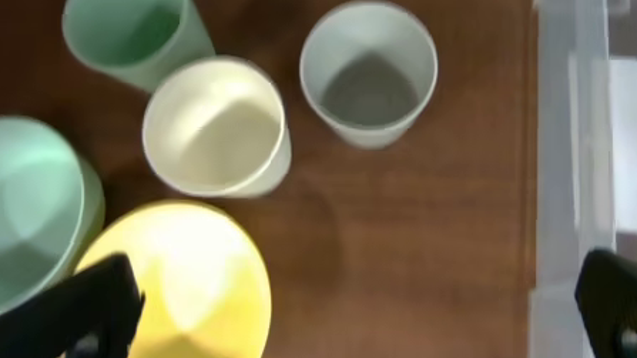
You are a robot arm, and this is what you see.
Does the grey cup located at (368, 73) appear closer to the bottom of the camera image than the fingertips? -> no
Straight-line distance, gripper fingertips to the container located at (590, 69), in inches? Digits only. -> 6.2
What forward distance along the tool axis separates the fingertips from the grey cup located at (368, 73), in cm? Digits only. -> 24.6
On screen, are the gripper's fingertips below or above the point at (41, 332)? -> above
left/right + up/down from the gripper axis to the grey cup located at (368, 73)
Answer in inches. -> 0.1 right, then 2.0 down
